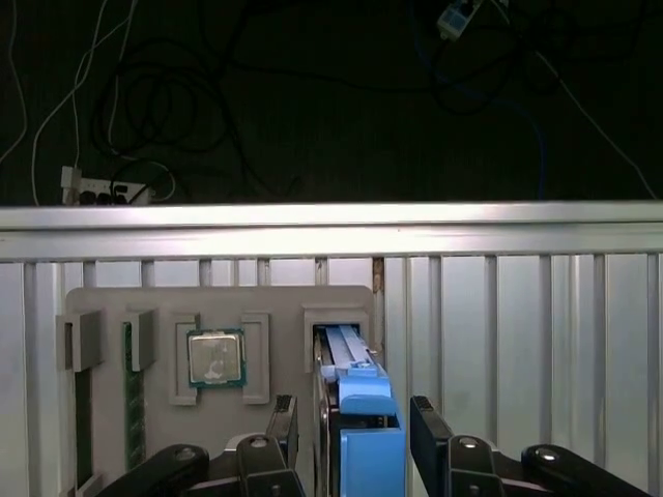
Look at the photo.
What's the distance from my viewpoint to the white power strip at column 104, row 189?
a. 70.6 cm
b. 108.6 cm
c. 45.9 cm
b. 108.6 cm
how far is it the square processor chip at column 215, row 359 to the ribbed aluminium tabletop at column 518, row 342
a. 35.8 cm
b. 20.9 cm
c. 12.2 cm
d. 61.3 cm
b. 20.9 cm
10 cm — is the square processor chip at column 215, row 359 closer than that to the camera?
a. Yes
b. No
b. No
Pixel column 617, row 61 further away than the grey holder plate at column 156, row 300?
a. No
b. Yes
b. Yes
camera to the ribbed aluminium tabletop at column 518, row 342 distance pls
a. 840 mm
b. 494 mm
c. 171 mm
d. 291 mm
d. 291 mm
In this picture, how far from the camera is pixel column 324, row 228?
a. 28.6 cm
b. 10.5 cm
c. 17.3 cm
a. 28.6 cm
